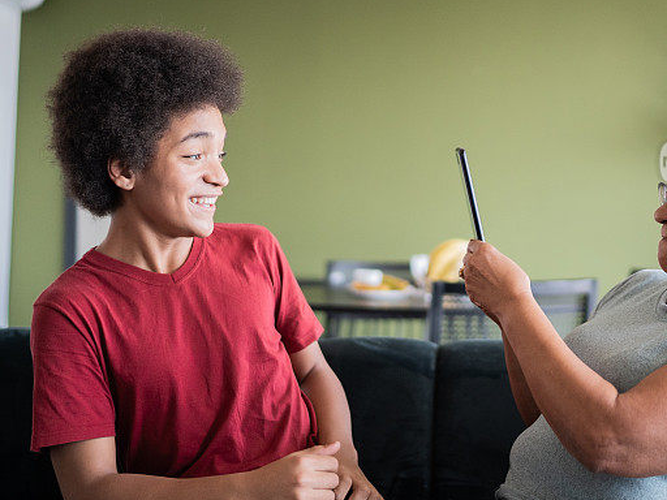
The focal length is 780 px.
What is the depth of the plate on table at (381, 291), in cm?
310.5
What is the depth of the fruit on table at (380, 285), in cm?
319.3
